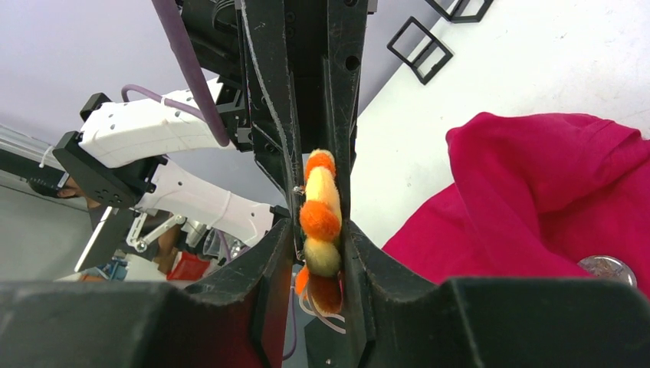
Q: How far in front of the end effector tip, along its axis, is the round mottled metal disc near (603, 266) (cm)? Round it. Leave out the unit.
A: 4
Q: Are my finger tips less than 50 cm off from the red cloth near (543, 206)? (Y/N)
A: Y
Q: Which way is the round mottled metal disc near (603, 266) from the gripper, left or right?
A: right
